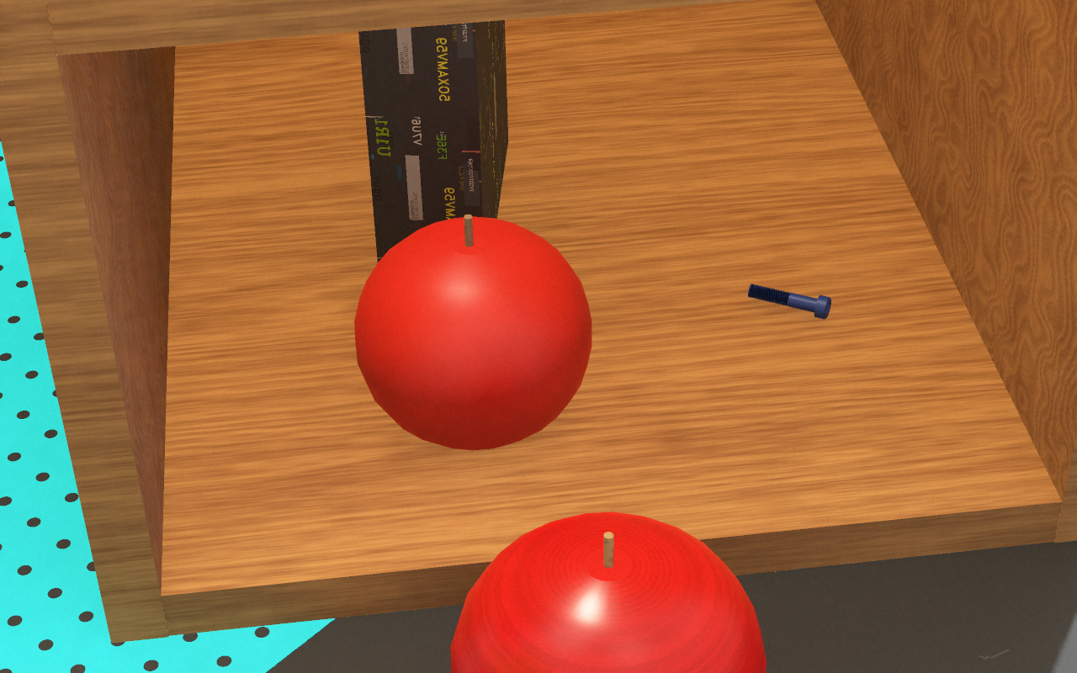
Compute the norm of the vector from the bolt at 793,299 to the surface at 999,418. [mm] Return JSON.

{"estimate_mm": 82}

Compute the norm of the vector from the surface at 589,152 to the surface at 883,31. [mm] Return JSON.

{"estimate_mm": 119}

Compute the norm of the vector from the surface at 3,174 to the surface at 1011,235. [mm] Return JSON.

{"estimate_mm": 393}

